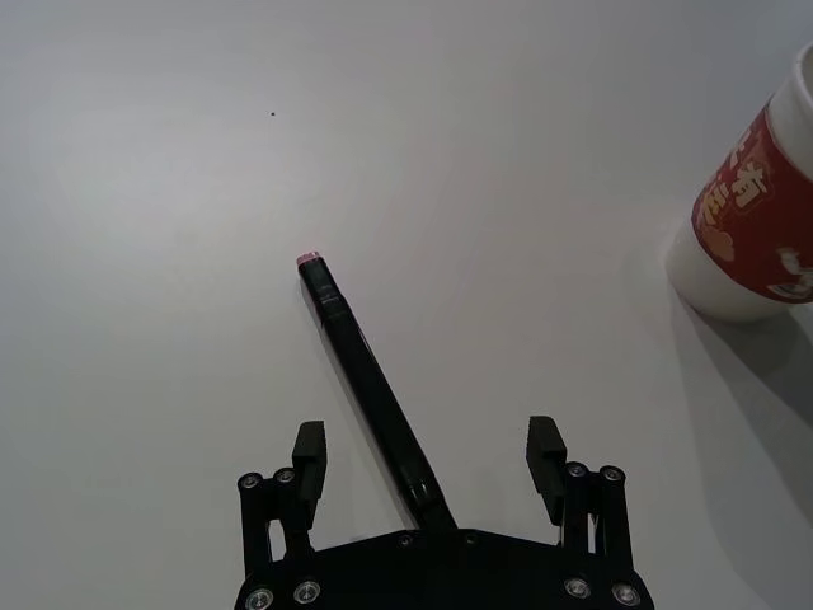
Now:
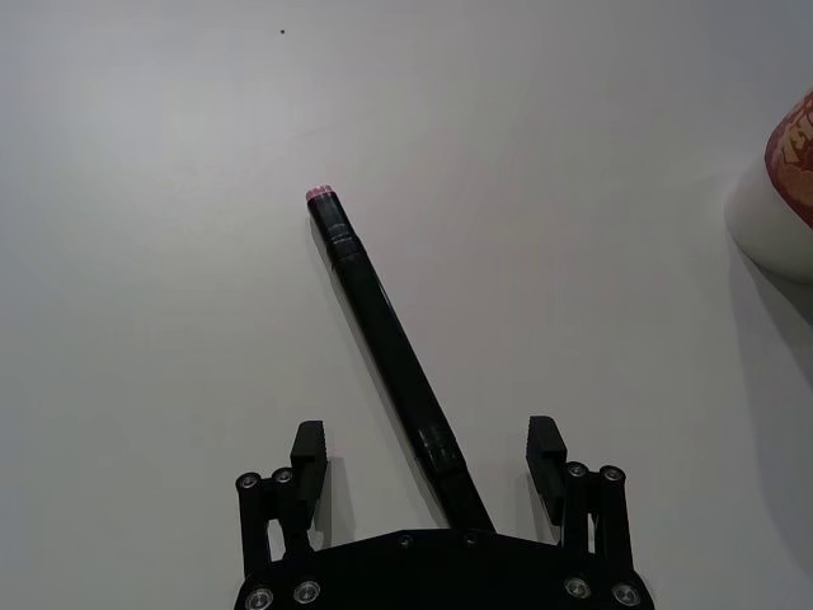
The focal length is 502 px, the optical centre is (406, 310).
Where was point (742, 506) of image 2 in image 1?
[693, 527]
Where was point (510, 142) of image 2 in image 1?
[475, 207]
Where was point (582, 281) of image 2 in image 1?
[542, 328]
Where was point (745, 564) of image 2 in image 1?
[698, 581]
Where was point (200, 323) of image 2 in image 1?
[200, 373]
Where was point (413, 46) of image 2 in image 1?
[389, 125]
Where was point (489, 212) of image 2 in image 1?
[458, 269]
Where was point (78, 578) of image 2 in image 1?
out of view
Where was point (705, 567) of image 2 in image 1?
[662, 584]
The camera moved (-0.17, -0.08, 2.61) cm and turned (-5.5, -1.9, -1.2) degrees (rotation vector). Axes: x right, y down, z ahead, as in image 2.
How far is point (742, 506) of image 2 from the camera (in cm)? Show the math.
In image 1: (693, 527)
Lens distortion: small
With the camera's turn undone = (693, 527) rotated by (5.5, 1.9, 1.2) degrees = (700, 481)
Parallax in x = 700 - 742 = -42 px
Pixels from centre = 700 - 406 = 294 px
Depth = (focal length · move right - pixels from centre · move ahead) / parallax = (502 · (-0.17) - 294 · 2.61) / (-42) = (-85.34 - 767.34) / (-42) = -852.68 / (-42) = 20.3 cm
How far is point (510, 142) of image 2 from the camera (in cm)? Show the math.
In image 1: (475, 207)
Lens distortion: small
With the camera's turn undone = (475, 207) rotated by (5.5, 1.9, 1.2) degrees = (497, 157)
Parallax in y = 157 - 142 = 15 px
Pixels from centre = 157 - 310 = -153 px
Depth = (focal length · move down - pixels from centre · move ahead) / parallax = (502 · (-0.08) - (-153) · 2.61) / 15 = (-40.16 - (-399.33)) / 15 = 359.17 / 15 = 23.9 cm
